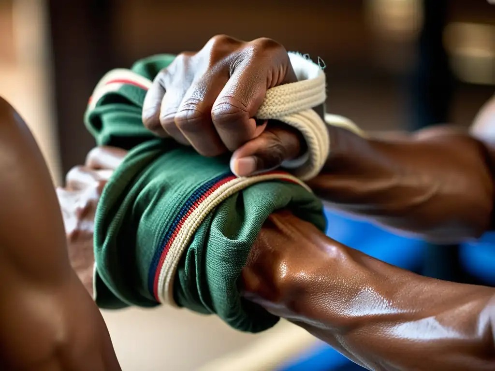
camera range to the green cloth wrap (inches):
21
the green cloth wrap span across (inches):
5
